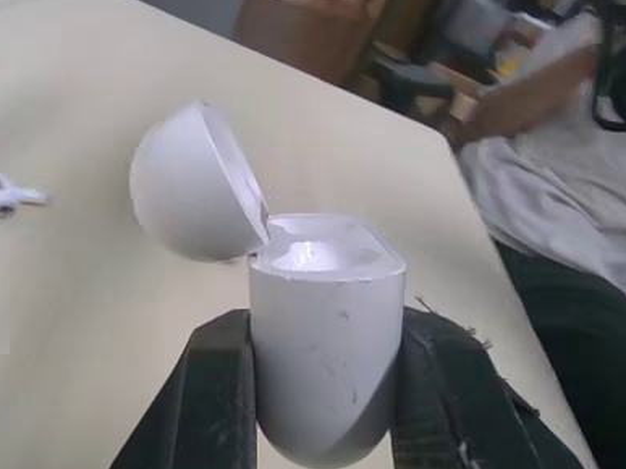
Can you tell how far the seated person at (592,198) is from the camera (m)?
around 0.994 m
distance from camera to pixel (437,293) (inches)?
around 14.0 in
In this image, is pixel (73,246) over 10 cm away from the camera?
yes
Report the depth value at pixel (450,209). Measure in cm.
around 48.9 cm
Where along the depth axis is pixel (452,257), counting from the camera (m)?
around 0.407 m
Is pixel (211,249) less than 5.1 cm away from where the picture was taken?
no
